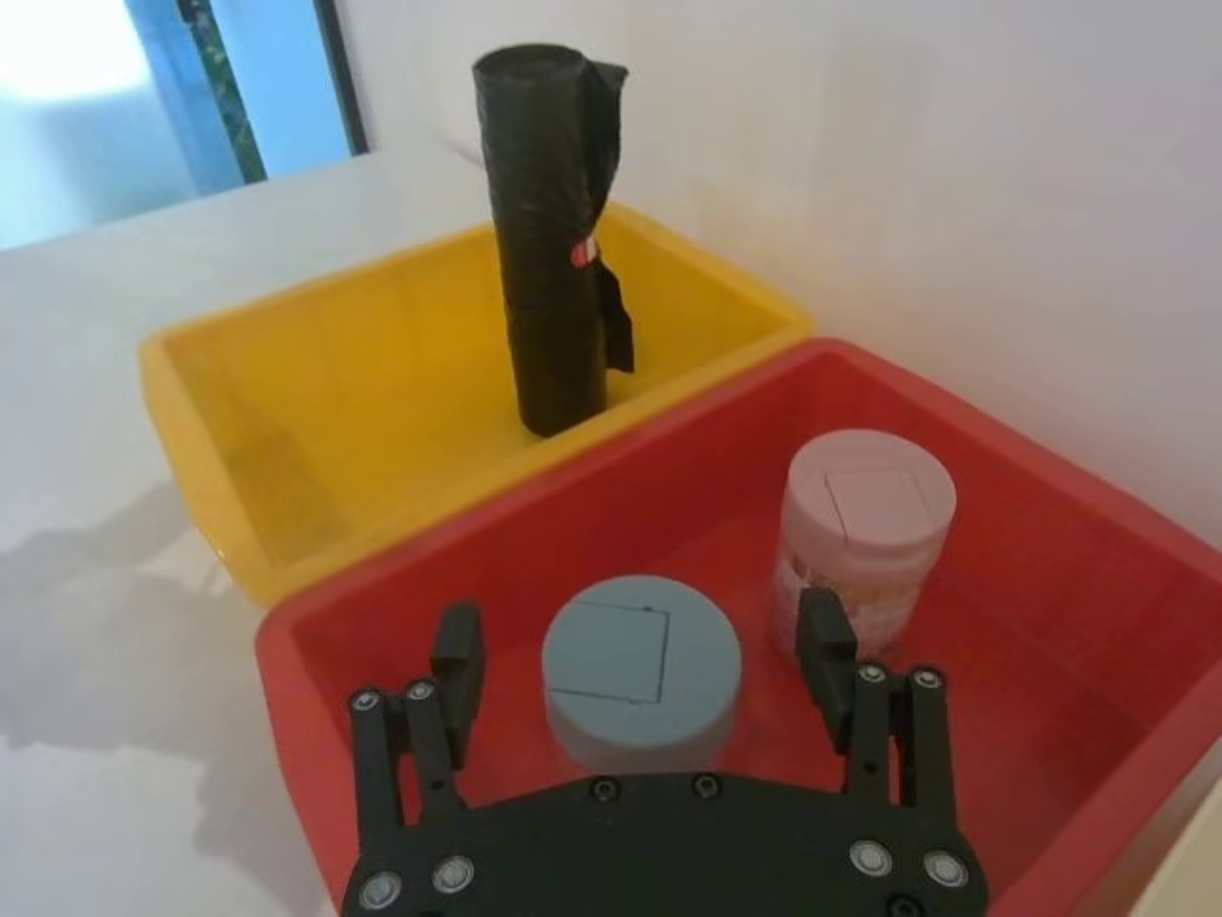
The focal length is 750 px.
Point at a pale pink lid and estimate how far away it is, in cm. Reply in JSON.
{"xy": [869, 526], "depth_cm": 21.0}
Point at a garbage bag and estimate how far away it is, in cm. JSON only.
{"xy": [550, 237], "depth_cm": 28.6}
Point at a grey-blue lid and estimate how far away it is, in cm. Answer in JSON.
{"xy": [640, 669], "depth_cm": 17.9}
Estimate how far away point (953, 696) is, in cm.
25.6
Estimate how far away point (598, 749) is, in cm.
17.1
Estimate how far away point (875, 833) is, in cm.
10.3
